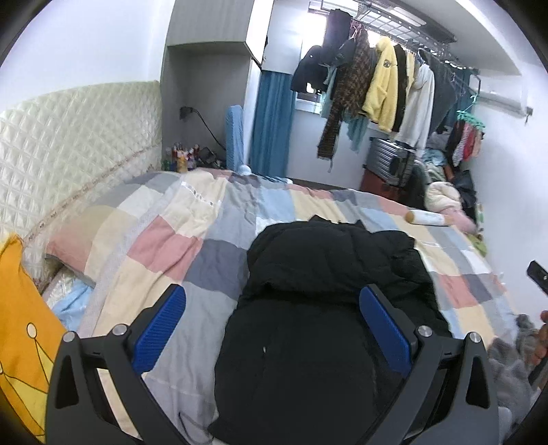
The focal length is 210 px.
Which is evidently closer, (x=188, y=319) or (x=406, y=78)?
(x=188, y=319)

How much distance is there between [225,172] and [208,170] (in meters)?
0.092

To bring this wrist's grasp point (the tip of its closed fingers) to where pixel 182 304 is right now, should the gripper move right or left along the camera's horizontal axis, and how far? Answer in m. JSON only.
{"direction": "left", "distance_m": 0.049}

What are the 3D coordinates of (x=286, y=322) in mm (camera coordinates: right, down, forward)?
(27, 188, 376)

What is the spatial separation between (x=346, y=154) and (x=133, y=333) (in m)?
2.535

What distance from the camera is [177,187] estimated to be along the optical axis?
70.2 centimetres

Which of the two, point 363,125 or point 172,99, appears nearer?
point 172,99

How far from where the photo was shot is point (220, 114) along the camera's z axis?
124.9cm

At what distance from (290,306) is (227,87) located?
1.357 metres

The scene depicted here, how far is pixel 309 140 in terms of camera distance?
7.080 feet

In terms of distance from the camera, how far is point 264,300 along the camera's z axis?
0.422 m

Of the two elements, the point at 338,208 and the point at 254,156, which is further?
the point at 254,156

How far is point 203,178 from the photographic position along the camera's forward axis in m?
0.843

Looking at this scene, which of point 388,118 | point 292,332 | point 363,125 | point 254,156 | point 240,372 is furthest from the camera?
point 254,156

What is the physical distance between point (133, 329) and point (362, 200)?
1.092 meters

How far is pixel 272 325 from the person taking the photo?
14.46 inches

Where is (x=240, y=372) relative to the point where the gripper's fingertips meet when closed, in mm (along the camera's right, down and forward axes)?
(-49, 199, 139)

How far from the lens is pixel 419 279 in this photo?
0.428m

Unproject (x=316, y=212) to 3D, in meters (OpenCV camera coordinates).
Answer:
(0.183, -0.053, 0.850)

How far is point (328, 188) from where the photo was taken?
2.475 meters

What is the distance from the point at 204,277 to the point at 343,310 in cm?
34.2

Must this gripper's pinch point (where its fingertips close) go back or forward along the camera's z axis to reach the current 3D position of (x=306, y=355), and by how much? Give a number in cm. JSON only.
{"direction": "forward", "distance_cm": 17.3}

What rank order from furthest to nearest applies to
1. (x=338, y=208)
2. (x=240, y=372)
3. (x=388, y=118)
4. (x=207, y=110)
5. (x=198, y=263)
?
1. (x=207, y=110)
2. (x=388, y=118)
3. (x=338, y=208)
4. (x=198, y=263)
5. (x=240, y=372)

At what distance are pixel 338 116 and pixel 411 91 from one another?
0.700 meters

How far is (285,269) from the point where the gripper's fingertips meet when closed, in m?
0.278

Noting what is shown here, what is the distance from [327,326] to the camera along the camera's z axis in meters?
0.371

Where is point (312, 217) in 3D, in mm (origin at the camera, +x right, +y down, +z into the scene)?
(151, -30, 780)
